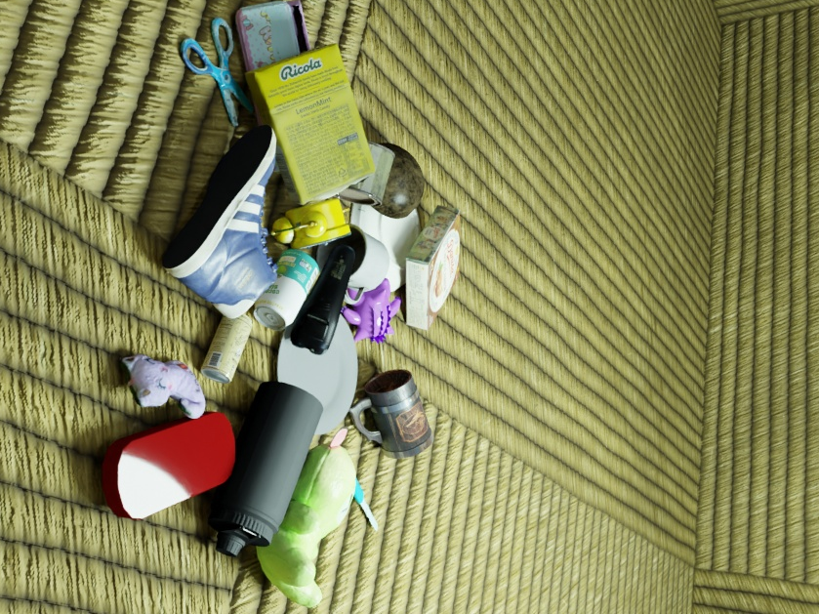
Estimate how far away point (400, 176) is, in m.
1.308
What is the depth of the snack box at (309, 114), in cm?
113.8
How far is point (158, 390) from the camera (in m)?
0.953
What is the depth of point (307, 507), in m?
1.067
